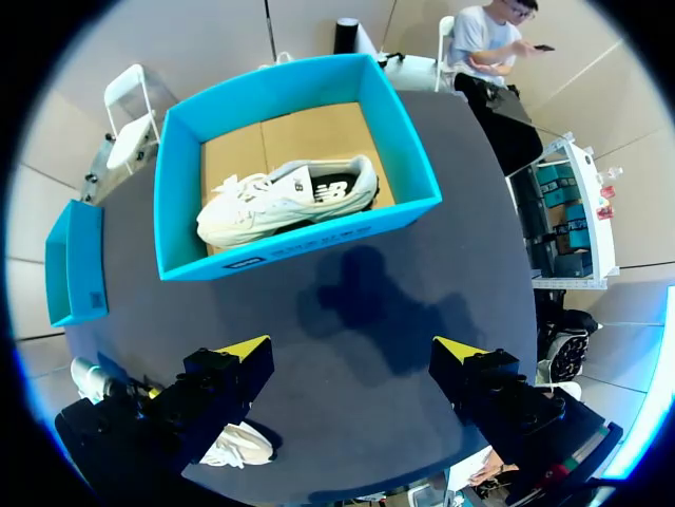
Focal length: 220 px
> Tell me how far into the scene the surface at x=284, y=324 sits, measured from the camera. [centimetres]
35.3 centimetres
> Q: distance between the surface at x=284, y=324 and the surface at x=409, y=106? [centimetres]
53.3 centimetres
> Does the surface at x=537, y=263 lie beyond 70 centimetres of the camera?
yes
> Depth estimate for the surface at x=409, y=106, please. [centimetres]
41.6 centimetres
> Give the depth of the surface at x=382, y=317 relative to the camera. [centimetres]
37.2 centimetres
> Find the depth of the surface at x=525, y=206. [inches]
42.3 inches
